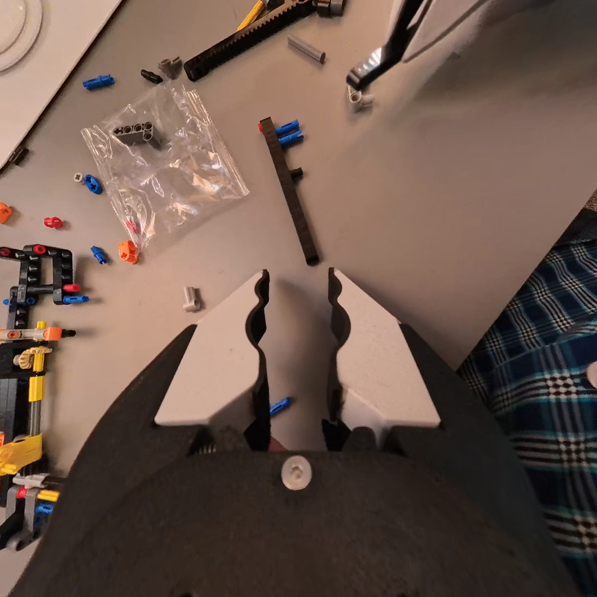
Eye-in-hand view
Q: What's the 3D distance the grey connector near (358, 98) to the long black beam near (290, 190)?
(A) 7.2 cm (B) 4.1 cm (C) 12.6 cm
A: (A) 7.2 cm
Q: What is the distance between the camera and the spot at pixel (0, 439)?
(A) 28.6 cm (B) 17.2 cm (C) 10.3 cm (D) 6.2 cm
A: (B) 17.2 cm
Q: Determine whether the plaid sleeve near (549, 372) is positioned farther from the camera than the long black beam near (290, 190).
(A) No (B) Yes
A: (A) No
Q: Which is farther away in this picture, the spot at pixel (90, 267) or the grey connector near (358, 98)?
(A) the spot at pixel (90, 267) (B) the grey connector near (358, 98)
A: (A) the spot at pixel (90, 267)
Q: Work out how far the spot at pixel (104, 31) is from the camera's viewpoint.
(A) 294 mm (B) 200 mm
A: (B) 200 mm
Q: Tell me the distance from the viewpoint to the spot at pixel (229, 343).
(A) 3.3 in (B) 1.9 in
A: (A) 3.3 in
